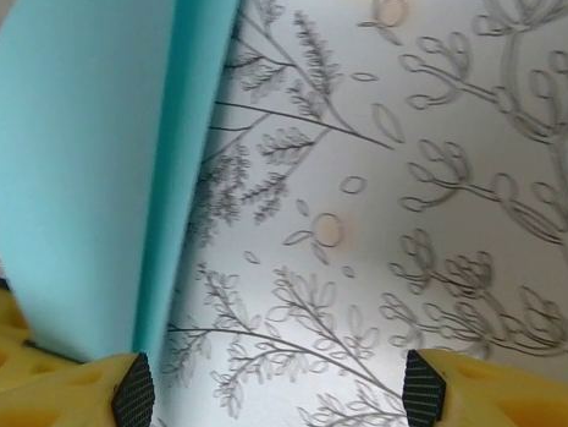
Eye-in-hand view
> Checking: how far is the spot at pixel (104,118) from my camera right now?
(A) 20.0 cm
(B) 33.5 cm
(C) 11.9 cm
C
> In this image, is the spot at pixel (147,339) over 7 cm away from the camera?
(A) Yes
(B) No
A
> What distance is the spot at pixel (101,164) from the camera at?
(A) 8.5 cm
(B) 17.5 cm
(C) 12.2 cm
C
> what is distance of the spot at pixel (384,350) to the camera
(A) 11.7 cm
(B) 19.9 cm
A
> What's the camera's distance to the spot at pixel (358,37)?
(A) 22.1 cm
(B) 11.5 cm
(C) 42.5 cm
B
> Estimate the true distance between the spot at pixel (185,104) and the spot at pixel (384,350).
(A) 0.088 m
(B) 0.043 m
A
